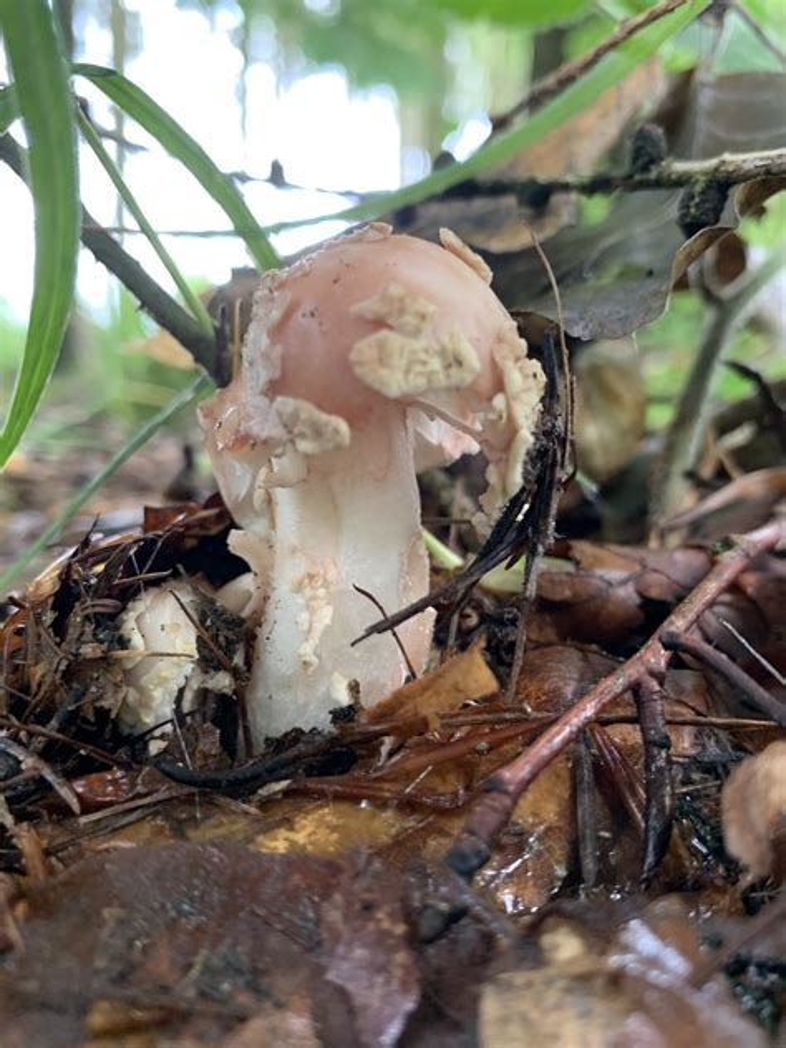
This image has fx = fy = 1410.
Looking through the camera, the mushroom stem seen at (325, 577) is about 7.8 inches away.
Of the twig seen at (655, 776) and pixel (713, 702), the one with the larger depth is pixel (713, 702).
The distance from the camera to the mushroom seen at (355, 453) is 7.5 inches.
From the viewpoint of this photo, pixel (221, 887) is 6.4 inches away.
